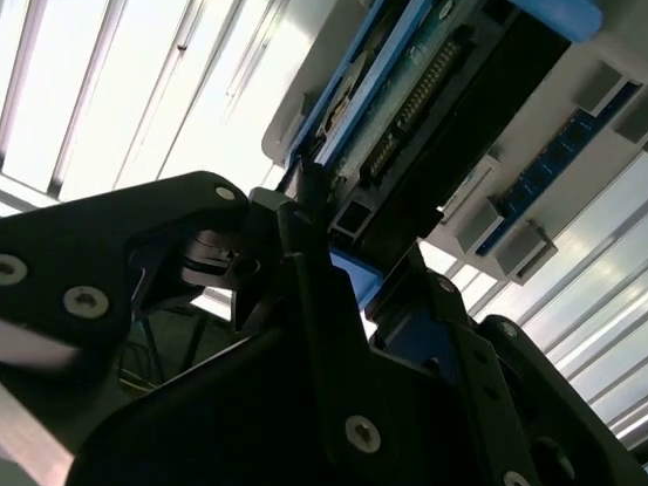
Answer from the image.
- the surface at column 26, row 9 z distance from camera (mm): 261
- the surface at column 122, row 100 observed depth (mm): 289
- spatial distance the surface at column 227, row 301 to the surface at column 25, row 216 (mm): 302
